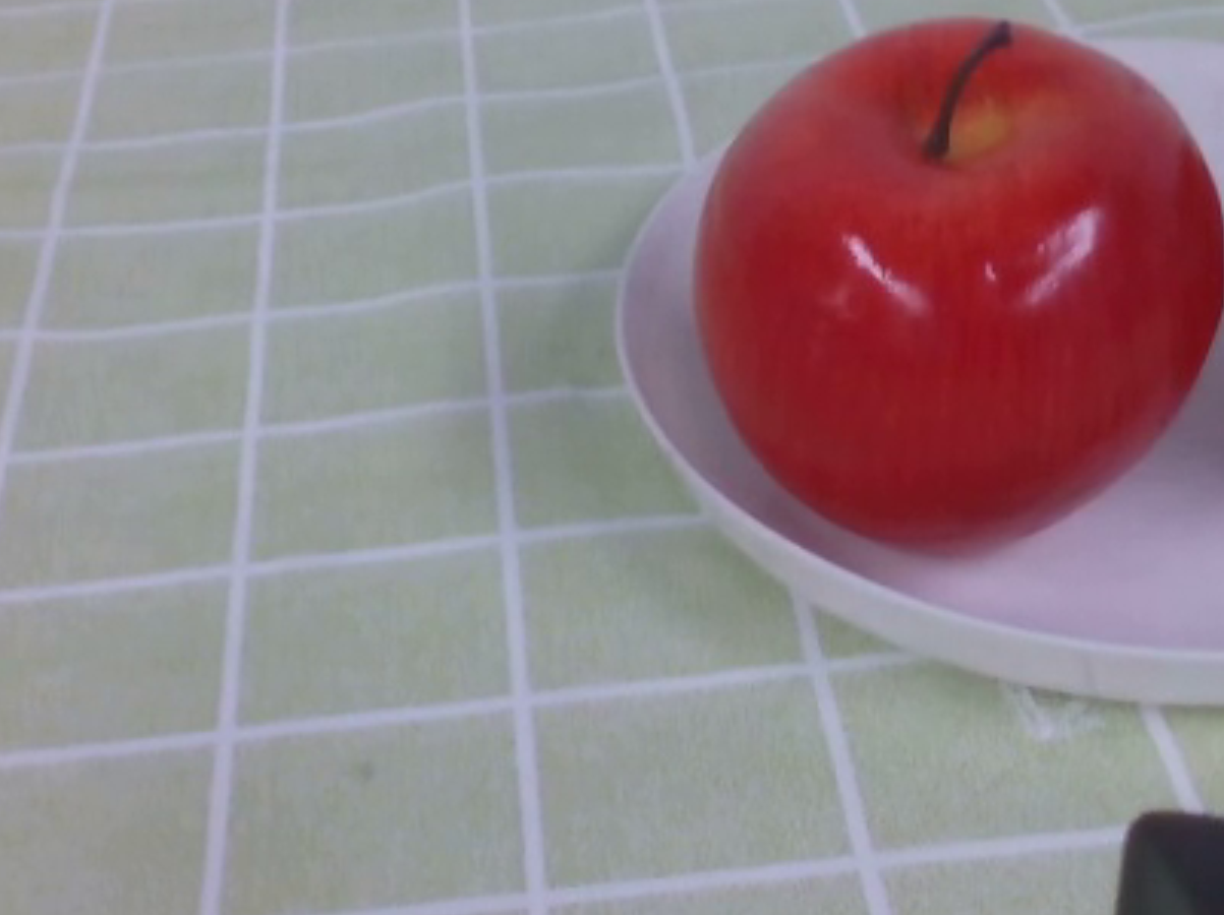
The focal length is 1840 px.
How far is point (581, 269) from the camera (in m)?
0.389
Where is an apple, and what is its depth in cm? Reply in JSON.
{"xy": [956, 291], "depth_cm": 26.2}
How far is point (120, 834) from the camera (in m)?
0.287
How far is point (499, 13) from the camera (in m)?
0.480
